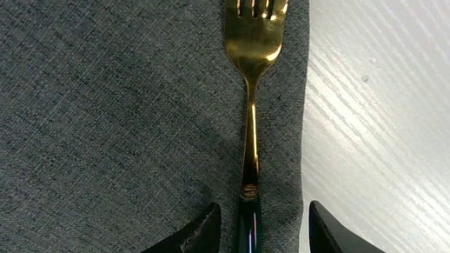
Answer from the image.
Current distance from fingertips to the fork near [255, 18] in cm? No need to be exact. Number only.
8
Where is the napkin near [115, 117] left-right relative to the gripper fingers, and how far in cm? No need to be exact.
left 6
What is the remaining forward travel for the fingers to reach the napkin near [115, 117] in cm? No need to be exact. Number only.
2
